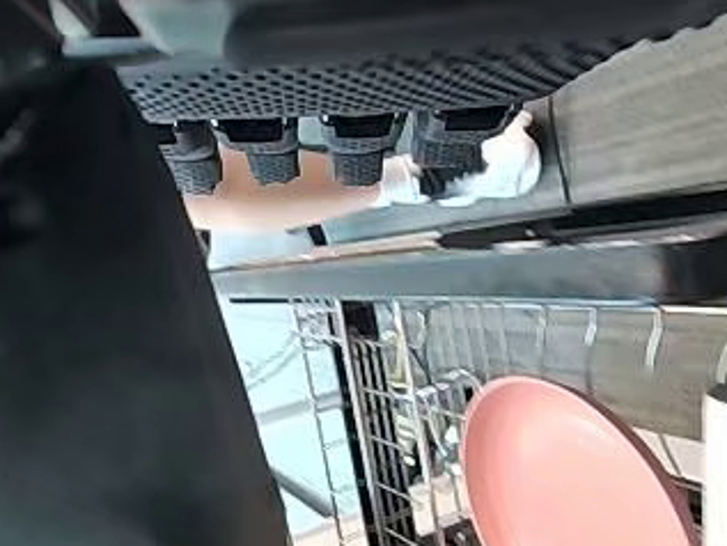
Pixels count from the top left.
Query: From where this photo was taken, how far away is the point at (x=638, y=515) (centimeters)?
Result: It's about 41.6 centimeters away.
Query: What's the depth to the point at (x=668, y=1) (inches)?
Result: Looks like 2.2 inches.
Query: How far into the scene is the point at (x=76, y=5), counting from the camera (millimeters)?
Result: Close to 52 millimeters.
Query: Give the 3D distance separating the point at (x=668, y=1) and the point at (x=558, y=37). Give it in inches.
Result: I get 0.4 inches.
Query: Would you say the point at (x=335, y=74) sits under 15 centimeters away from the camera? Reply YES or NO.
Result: YES
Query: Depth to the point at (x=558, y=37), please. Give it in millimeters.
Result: Around 62 millimeters.
